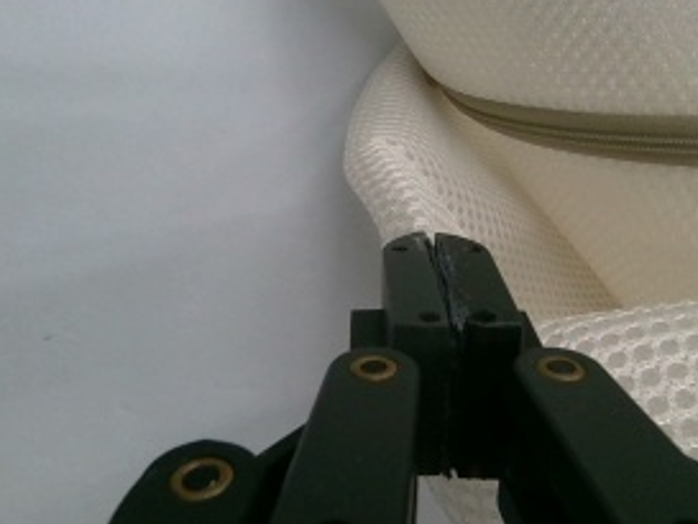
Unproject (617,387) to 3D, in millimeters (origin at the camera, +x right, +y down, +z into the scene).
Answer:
(34, 16, 68)

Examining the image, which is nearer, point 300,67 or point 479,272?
point 479,272

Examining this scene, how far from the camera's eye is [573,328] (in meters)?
0.11

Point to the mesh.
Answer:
[655,83]

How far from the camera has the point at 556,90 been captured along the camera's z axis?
6.74 inches

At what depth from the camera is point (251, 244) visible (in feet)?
0.55

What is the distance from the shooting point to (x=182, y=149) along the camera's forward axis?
0.17m

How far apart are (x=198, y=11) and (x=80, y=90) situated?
57 mm

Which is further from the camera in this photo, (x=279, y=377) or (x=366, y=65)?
(x=366, y=65)

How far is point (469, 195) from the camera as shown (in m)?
0.18

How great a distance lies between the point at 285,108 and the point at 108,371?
0.347 feet

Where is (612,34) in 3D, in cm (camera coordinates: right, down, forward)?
(7.5, -6.5, 15.5)

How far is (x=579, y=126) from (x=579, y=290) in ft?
0.18

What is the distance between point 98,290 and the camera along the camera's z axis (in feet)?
0.47

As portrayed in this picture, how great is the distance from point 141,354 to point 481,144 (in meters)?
0.13

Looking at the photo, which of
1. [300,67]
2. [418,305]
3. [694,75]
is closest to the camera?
[418,305]

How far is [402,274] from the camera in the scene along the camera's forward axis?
9.7 centimetres

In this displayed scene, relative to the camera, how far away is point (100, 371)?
135mm
